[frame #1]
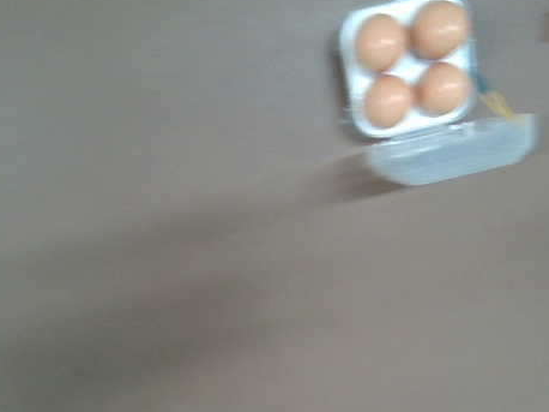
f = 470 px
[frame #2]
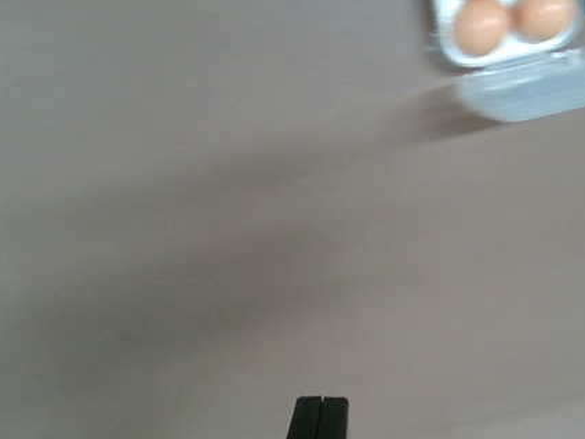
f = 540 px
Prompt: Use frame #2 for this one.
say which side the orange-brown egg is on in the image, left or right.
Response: right

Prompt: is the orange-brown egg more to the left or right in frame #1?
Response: right

